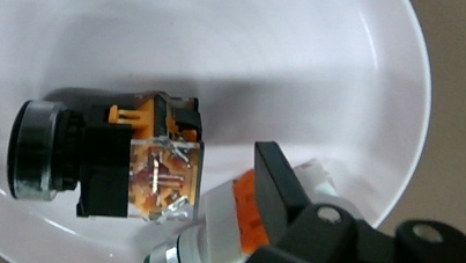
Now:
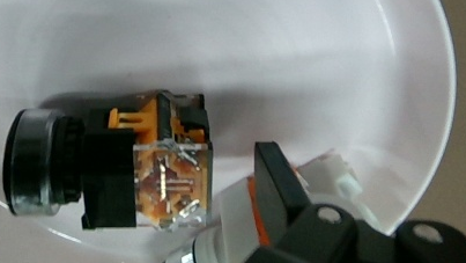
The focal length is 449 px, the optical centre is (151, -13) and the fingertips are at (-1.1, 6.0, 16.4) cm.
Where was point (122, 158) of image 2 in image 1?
[119, 151]
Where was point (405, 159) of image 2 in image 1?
[381, 171]
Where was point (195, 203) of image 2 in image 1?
[184, 198]
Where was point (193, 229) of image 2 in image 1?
[179, 225]
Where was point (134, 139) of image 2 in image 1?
[132, 134]
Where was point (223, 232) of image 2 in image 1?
[207, 230]
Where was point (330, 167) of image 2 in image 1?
[311, 175]
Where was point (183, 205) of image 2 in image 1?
[172, 200]
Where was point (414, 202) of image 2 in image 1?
[385, 213]
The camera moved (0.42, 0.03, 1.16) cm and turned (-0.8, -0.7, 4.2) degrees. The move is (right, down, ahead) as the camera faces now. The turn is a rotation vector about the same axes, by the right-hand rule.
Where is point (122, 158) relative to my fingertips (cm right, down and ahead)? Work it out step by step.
In image 1: (119, 151)
Lens distortion: small
Without the rotation = (119, 151) rotated by (0.8, 0.7, -4.2) degrees = (136, 146)
Parallax in x = 136 - 122 = 14 px
Pixels from centre = 136 - 151 = -15 px
Depth = (focal length · move right - pixels from centre · move ahead) / parallax = (449 · 0.42 - (-15) · 1.16) / 14 = (188.58 - (-17.4)) / 14 = 205.98 / 14 = 14.7 cm
Right of the camera = (x - centre x) · depth / focal length = (122 - 151) · 14.7 / 449 = -0.9 cm
Down from the camera = (y - centre y) · depth / focal length = (158 - (-13)) · 14.7 / 449 = 5.6 cm
From the fingertips = (right, down, depth) - fingertips = (-0.9, 5.6, 14.7) - (-1.1, 6.0, 16.4) = (0.2, -0.4, -1.7) cm
Between the fingers? yes
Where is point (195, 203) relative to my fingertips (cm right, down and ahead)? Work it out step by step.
In image 1: (184, 198)
Lens distortion: small
Without the rotation = (184, 198) rotated by (0.8, 0.7, -4.2) degrees = (204, 187)
Parallax in y = 187 - 203 = -16 px
Pixels from centre = 187 - (-13) = 200 px
Depth = (focal length · move down - pixels from centre · move ahead) / parallax = (449 · 0.03 - 200 · 1.16) / (-16) = (13.47 - 232) / (-16) = -218.53 / (-16) = 13.7 cm
Right of the camera = (x - centre x) · depth / focal length = (195 - 151) · 13.7 / 449 = 1.3 cm
Down from the camera = (y - centre y) · depth / focal length = (203 - (-13)) · 13.7 / 449 = 6.6 cm
From the fingertips = (right, down, depth) - fingertips = (1.3, 6.6, 13.7) - (-1.1, 6.0, 16.4) = (2.4, 0.6, -2.7) cm
Between the fingers? maybe
